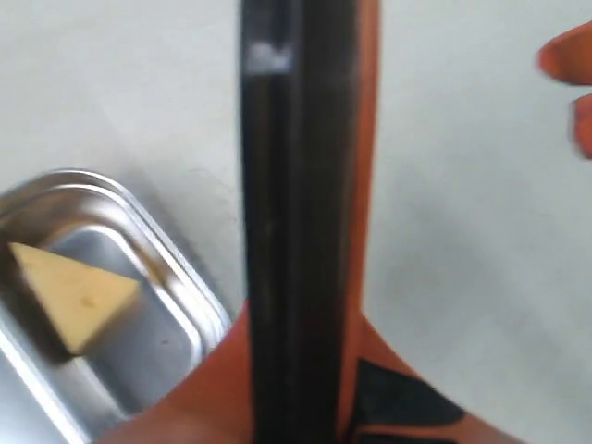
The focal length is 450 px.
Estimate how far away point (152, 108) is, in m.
0.347
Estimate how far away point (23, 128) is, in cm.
31.5
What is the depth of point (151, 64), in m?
0.360
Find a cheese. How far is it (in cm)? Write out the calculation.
Pixel: (75, 297)
Edge pixels: (54, 329), (77, 261)
Size in pixels = √((77 − 54)² + (329 − 261)²) = 72 px
Physical size ≈ 3.9 cm
Depth = focal length × physical size ÷ size in pixels = 450 × 3.9 ÷ 72 = 24.4 cm
